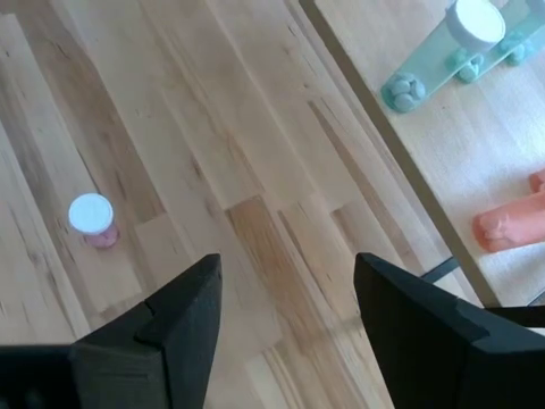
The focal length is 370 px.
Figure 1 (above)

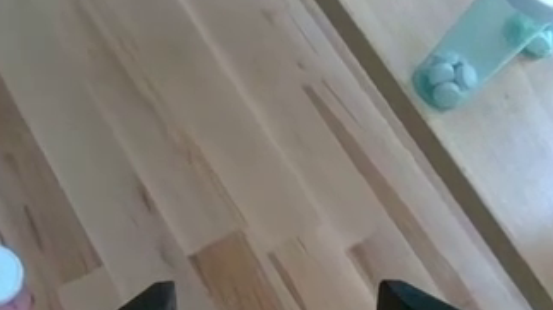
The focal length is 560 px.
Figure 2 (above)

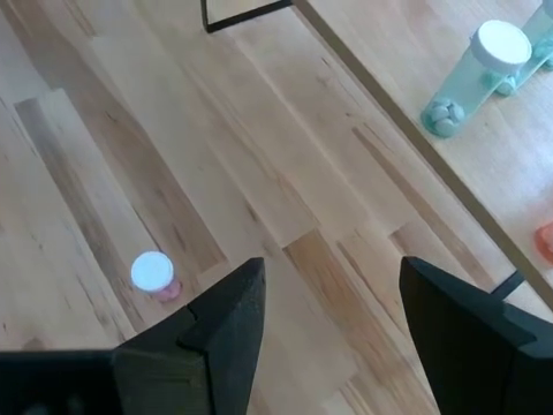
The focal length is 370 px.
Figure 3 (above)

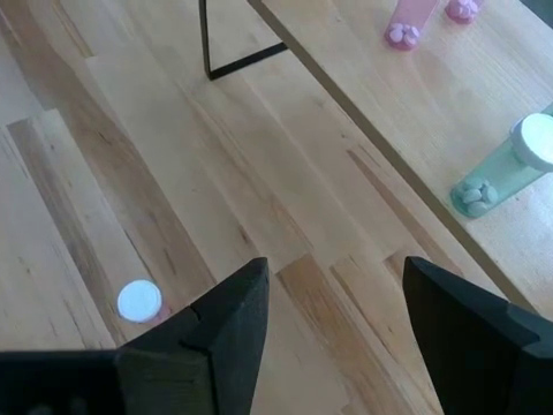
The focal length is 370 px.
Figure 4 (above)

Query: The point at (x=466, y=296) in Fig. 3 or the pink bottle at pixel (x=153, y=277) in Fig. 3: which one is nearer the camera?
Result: point at (x=466, y=296) in Fig. 3
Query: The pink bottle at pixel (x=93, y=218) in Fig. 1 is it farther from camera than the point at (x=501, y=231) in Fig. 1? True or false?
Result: True
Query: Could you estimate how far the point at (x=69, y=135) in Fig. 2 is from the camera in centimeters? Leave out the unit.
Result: 33.2
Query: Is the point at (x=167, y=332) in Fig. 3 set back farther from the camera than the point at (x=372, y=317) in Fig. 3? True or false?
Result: False
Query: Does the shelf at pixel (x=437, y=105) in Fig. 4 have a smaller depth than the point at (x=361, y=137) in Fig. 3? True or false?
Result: True
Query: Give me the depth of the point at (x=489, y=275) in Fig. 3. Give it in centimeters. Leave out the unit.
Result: 34.3
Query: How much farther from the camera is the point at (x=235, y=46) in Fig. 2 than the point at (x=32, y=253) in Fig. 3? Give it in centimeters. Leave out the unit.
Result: 9.1
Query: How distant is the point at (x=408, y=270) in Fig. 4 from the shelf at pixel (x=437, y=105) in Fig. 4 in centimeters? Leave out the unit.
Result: 16.8
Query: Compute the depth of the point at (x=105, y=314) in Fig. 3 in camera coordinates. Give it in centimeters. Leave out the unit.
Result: 29.6
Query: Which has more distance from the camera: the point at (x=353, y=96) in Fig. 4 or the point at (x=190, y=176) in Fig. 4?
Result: point at (x=190, y=176) in Fig. 4
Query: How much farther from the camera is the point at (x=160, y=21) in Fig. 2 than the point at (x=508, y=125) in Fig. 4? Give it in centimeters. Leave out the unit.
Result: 16.0
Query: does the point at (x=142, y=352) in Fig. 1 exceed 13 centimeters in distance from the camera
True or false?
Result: False
